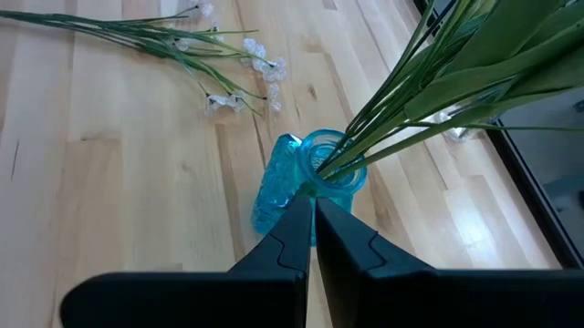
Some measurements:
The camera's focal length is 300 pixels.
Let me know the depth of the surface at (245, 94). Close to 13.4 inches.
Let me know the depth of the surface at (202, 194). Close to 10.8 inches.
Let me know the depth of the surface at (62, 153). Close to 10.0 inches.
Let me know the depth of the surface at (250, 110). Close to 13.1 inches.
Let me know the depth of the surface at (356, 33). Close to 18.1 inches.
